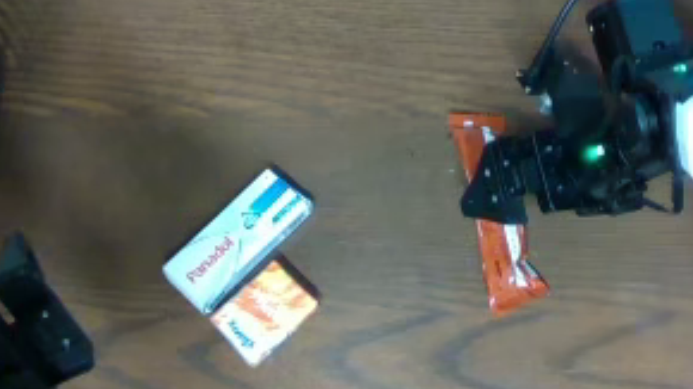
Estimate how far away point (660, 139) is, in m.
0.69
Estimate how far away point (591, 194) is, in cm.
82.2
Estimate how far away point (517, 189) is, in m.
0.82
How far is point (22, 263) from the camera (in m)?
0.52
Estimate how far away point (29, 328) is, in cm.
52.3
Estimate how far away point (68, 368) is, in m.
0.55
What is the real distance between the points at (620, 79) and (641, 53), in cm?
3.2
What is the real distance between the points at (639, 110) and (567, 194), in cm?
14.4
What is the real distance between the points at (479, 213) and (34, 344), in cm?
42.0
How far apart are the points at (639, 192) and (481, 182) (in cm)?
12.5
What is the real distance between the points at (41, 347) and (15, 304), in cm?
2.7
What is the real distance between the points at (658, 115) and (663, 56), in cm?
7.6
